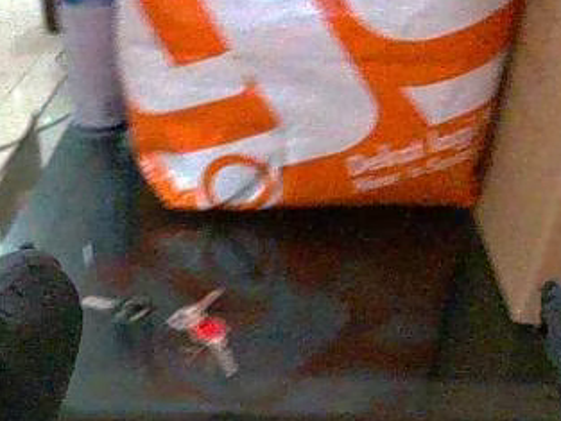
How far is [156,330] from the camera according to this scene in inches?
18.00

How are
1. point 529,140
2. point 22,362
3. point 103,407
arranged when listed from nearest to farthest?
point 22,362 < point 103,407 < point 529,140

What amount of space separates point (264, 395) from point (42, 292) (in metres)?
0.343

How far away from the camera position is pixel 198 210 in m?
0.576

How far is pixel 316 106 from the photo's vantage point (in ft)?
1.690

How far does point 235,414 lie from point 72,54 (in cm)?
39.0

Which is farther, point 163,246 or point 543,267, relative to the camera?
point 163,246

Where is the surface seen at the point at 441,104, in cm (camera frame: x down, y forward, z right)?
(-7.5, 51.9, 11.4)

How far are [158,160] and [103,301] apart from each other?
13.1 centimetres

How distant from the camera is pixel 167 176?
55.9cm

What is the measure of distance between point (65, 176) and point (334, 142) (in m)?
0.240

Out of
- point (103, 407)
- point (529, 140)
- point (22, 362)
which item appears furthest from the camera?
point (529, 140)

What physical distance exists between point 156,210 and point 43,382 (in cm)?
49.5

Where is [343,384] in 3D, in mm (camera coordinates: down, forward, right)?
(104, 429, 37)

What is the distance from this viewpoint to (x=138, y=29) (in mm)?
519

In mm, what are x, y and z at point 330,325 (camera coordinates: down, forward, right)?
(75, 470, 32)

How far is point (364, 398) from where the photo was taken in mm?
421

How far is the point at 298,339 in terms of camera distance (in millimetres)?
457

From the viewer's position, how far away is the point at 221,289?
495 millimetres

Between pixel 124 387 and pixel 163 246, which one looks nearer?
pixel 124 387

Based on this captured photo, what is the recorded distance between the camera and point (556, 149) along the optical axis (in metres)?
0.436

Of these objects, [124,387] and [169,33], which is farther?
[169,33]

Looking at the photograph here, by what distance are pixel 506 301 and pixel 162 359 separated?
0.779ft
